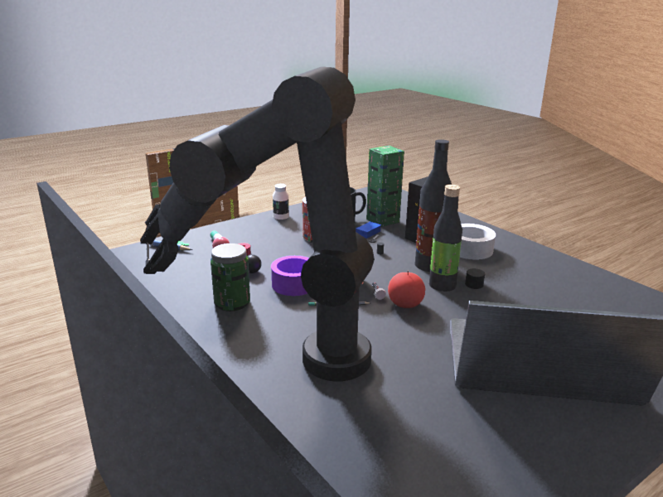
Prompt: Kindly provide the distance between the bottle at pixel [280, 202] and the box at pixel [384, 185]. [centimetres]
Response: approximately 30cm

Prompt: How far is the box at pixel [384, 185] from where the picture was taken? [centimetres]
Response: approximately 156cm

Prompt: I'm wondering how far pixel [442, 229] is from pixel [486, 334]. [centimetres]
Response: approximately 38cm

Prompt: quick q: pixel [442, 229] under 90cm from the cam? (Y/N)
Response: N

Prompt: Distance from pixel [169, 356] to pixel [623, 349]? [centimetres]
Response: approximately 66cm

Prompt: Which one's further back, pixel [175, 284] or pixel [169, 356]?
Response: pixel [175, 284]

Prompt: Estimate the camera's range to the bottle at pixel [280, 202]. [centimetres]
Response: approximately 163cm

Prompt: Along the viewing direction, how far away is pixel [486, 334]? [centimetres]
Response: approximately 89cm

